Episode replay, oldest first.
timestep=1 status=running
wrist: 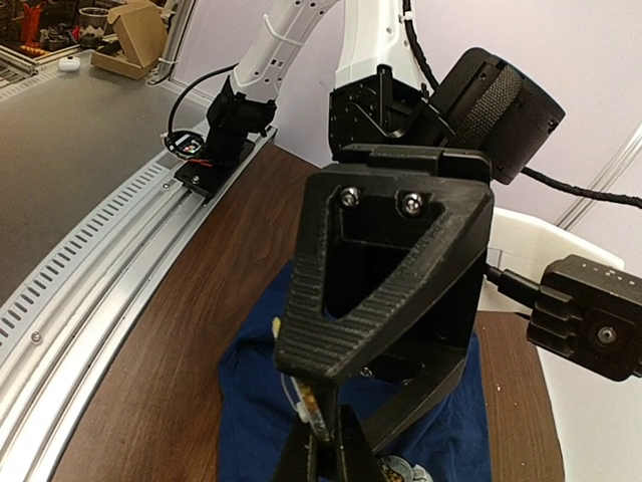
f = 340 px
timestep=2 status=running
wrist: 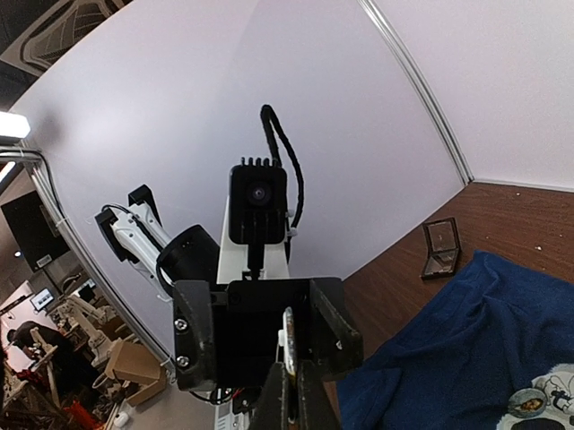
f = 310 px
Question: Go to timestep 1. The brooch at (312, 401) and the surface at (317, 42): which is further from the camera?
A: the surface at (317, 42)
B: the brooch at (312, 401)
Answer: A

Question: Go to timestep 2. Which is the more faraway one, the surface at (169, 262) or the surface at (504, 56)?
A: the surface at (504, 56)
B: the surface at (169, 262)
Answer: A

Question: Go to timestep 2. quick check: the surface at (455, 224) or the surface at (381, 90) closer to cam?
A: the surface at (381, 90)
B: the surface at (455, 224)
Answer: B

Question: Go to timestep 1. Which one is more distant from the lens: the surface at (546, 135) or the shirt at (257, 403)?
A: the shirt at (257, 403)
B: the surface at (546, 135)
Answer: A

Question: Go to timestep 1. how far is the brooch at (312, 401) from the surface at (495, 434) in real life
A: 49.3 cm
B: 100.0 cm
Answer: A

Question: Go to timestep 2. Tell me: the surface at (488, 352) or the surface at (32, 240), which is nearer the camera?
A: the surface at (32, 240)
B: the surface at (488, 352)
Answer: B

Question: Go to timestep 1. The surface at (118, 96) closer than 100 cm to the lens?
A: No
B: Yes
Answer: B

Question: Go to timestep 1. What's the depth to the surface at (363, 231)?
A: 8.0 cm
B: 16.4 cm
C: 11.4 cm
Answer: C

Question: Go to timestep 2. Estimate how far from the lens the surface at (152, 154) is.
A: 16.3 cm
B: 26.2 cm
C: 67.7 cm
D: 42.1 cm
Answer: C

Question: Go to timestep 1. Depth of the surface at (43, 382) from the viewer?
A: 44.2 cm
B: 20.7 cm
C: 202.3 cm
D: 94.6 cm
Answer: B

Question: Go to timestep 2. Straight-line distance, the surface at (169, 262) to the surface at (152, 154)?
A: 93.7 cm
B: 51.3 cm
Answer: B

